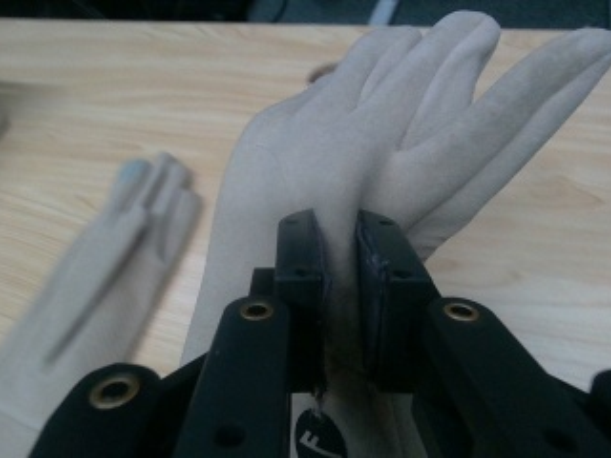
Where along the depth axis is the plain beige fabric glove at column 348, row 155, counting from the camera? In centimeters, please. Roughly is fine.
13 cm.

What is the distance between the camera and pixel column 294, row 228? In centimeters, please. Roughly is fine.
10 cm.

Which is nearer in depth, pixel column 411, row 264 or pixel column 25, row 174?
Pixel column 411, row 264.

distance from pixel column 411, row 264 to the plain beige fabric glove at column 348, row 155? In centimeters, please. Roughly is fine.
6 cm.

Quick one: depth of pixel column 33, row 44? In centimeters, please. Roughly is fine.
47 cm.

In this picture, how far from the camera is pixel column 41, row 155? In centimeters, please. Roughly is fine.
35 cm.

Work out how far pixel column 497, row 403 is from the camera's viewpoint. In centimeters, please. Roughly is fine.
5 cm.

